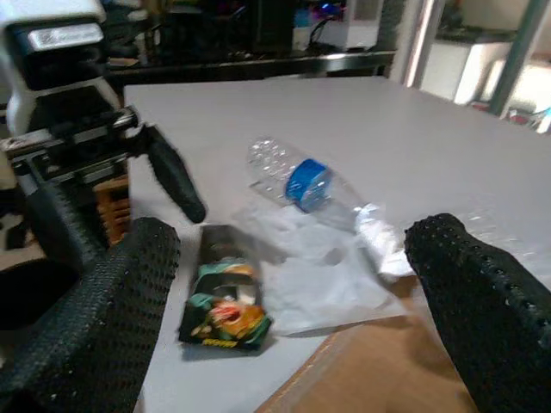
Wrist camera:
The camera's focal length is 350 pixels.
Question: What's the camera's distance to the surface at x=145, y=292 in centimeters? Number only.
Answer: 7.5

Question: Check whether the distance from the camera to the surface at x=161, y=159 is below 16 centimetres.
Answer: No.

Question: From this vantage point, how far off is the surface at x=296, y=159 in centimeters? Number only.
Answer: 36.6

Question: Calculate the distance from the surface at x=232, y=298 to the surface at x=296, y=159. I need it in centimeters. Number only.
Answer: 19.8

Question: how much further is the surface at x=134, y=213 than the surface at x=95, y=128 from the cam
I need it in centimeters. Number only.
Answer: 10.9

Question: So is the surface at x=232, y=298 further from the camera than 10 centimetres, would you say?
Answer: Yes.

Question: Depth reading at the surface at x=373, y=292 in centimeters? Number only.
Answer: 22.7

